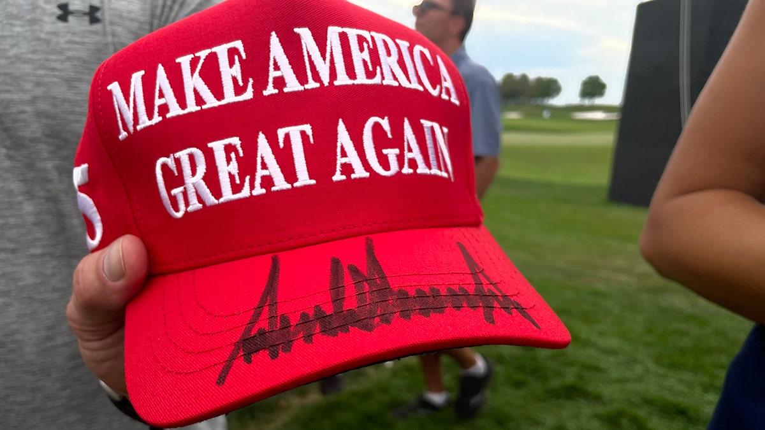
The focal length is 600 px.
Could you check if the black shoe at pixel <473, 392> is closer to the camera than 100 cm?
no
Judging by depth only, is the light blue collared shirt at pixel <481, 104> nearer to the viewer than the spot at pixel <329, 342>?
no
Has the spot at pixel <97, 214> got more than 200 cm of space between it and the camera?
no
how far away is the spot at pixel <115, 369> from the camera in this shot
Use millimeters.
roughly 808 mm
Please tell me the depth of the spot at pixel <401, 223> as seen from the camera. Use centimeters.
roughly 77 cm
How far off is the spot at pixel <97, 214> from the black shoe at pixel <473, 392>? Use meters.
roughly 1.55 m
